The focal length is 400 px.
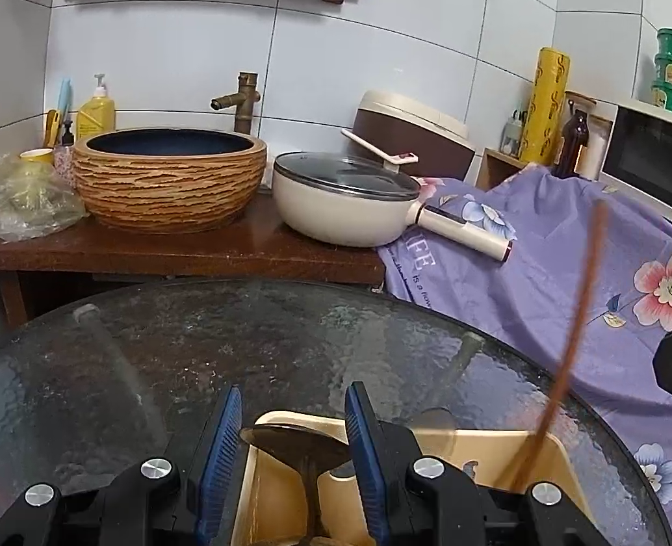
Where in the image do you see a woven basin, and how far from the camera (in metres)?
(168, 185), 0.571 metres

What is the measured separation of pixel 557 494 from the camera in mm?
66

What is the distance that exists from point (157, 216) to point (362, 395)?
1.921 feet

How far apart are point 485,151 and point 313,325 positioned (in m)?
0.949

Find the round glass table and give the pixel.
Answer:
(100, 392)

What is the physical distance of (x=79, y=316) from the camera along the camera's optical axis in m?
0.407

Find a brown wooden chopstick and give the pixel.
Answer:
(572, 348)

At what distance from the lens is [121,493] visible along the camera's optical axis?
0.062 meters

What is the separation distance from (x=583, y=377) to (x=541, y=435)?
0.518m

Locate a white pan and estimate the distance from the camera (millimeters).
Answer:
[347, 196], 643 millimeters

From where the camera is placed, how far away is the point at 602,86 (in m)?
0.870

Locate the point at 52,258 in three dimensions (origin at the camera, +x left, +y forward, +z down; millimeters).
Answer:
(458, 531, -29)

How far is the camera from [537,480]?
159 mm

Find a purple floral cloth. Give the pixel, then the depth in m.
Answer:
(621,283), 0.659 m

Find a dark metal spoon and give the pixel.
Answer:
[296, 441]

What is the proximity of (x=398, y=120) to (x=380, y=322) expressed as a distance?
0.498 m

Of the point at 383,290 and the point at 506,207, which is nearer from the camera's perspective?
the point at 383,290

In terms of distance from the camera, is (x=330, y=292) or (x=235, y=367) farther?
(x=330, y=292)

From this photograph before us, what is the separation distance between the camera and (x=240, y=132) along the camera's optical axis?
84.6 cm

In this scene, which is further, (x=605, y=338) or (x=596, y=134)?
(x=596, y=134)

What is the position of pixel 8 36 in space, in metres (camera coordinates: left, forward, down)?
(0.660, 0.506, -0.514)

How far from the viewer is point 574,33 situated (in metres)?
0.933

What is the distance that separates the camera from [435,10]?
0.924 meters
